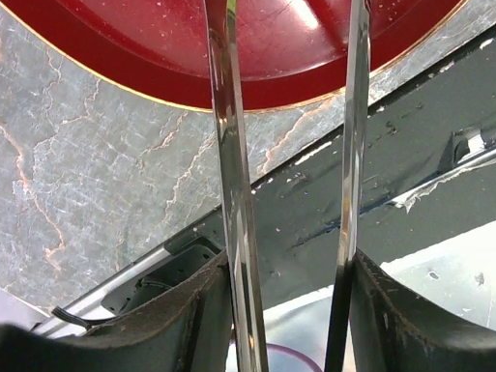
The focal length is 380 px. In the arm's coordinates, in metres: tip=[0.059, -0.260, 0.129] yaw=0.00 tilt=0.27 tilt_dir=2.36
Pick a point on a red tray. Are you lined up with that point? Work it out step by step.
Red tray: at (131, 28)
Going straight down, the gripper lands at: (290, 258)
Gap right in the picture ≈ -0.118 m
Gap up in the picture ≈ 0.053 m
Picture right, in the arm's axes = (cos(yaw), sin(yaw)) = (cos(0.00), sin(0.00)) = (1.000, 0.000)
Picture up, in the arm's axes = (-sin(yaw), cos(yaw)) = (0.000, 1.000)
Move = gap right * picture right + gap up * picture up = -0.118 * (1.000, 0.000) + 0.053 * (0.000, 1.000) = (-0.118, 0.053) m
New position = tip + move = (0.059, -0.260) + (-0.118, 0.053) = (-0.059, -0.207) m
Length of the move = sqrt((-0.118)^2 + 0.053^2) = 0.129 m
Lined up (within 0.02 m)? 0.129 >= 0.02, so no
